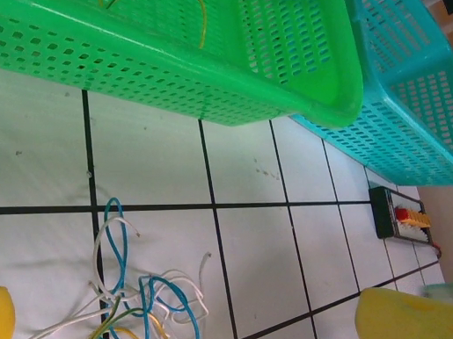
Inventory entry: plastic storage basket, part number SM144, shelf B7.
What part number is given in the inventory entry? The part number is SM144.
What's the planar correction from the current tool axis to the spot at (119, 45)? left by 2.3 cm, up by 6.0 cm
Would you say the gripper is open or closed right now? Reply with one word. Open
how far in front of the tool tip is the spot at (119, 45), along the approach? 6.4 cm
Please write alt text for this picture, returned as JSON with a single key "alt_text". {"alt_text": "Green and blue plastic baskets above a white tiled floor with a tangle of coloured wires, seen from a gripper with yellow tips."}
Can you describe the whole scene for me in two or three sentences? The view looks across a white tiled floor with dark grout lines, with a green and a blue perforated plastic basket at the top. A loose tangle of white, blue and yellow wires lies on the tiles at the lower left. Yellow gripper tips show at the bottom edges, and a dark box-like item with red and orange parts sits off to the right.
